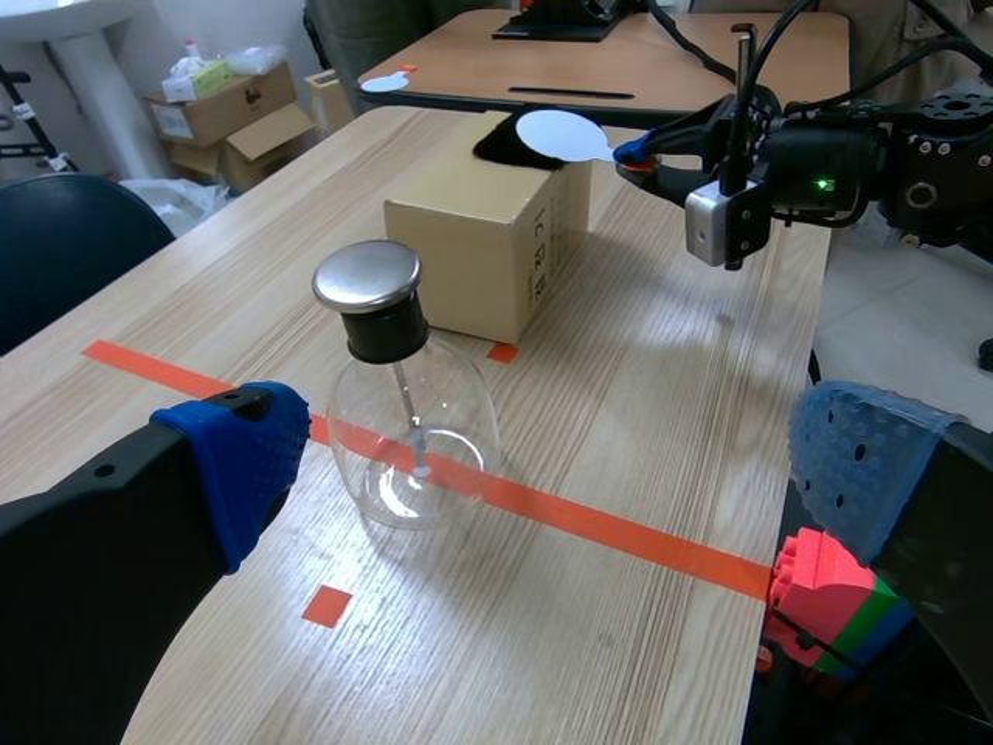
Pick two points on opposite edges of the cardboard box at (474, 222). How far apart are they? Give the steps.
Actual size ≈ 14.7 cm
Edge pixels: (406, 180), (560, 275)
Size in pixels = √((560 - 406)² + (275 - 180)²) = 181 px
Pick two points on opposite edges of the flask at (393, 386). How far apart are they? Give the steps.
Actual size ≈ 7.8 cm
Edge pixels: (329, 405), (472, 364)
Size in pixels = √((472 - 329)² + (405 - 364)²) = 149 px
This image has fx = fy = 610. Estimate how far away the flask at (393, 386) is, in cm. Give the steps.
Distance = focal length · actual size / size in pixels = 610 · 7.8 / 149 = 31.9 cm
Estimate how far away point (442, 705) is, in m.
0.285
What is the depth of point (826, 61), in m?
0.851
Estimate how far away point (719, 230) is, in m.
0.345
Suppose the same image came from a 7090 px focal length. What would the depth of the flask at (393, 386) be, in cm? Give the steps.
Distance = focal length · actual size / size in pixels = 7090 · 7.8 / 149 = 371.2 cm
